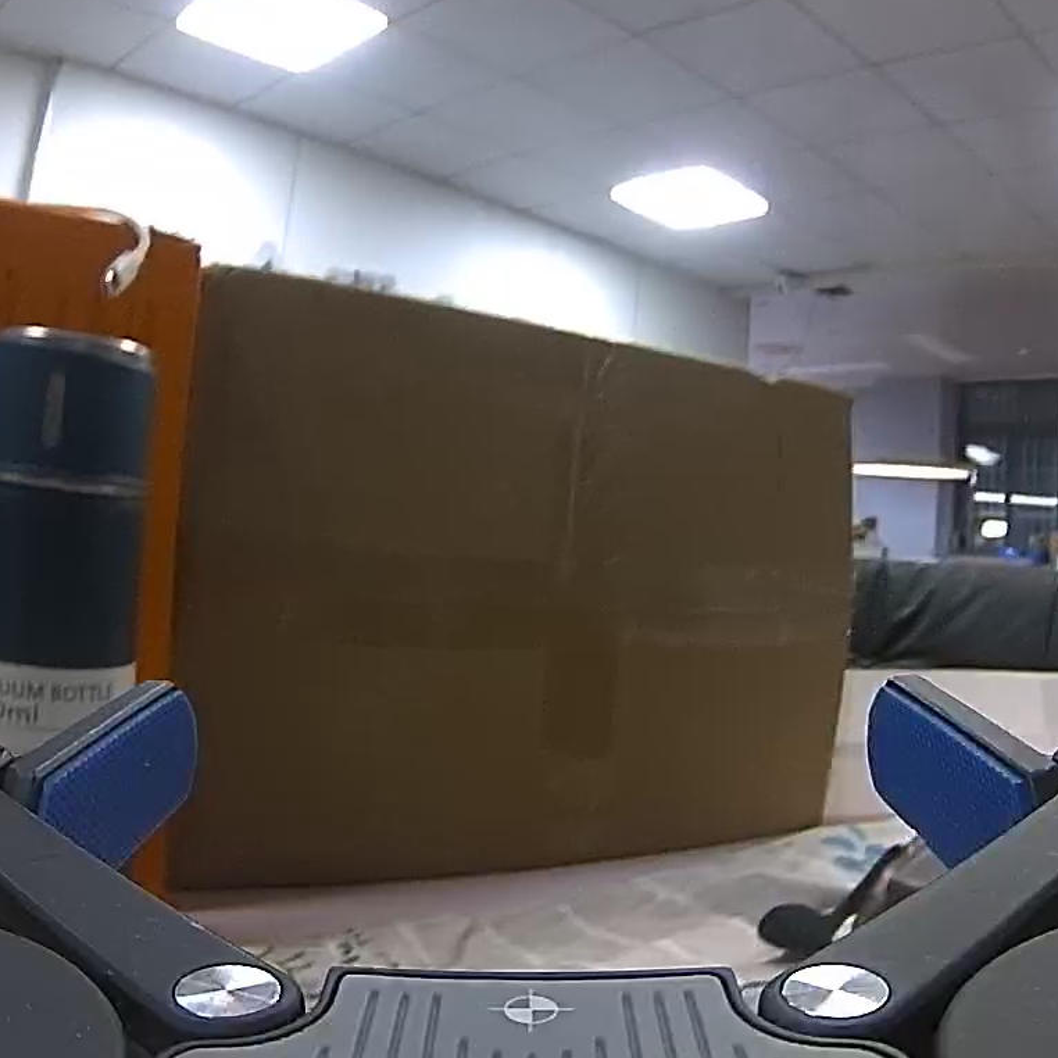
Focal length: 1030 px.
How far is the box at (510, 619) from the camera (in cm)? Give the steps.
Actual span: about 23.6 cm
Edges: (496, 872), (528, 326)
Span in the image = sqrt((528 - 496)^2 + (872 - 326)^2) = 547 px
Distance from the camera = focal length * actual span / span in the image = 1030 * 23.6 / 547 = 44.4 cm
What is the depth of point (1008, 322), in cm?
526.3
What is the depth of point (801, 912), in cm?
32.1
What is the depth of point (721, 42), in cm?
320.3
